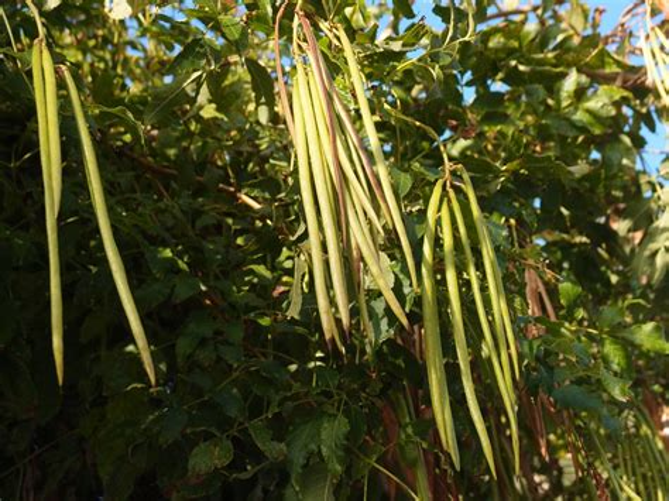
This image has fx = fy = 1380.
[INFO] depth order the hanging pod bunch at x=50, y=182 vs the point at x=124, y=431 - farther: The point at x=124, y=431
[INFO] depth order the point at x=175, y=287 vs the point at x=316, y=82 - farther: The point at x=175, y=287
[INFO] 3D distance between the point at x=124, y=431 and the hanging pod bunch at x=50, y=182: 0.6 m
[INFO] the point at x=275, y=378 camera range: 1.6 m
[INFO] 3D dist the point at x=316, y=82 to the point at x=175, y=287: 0.5 m
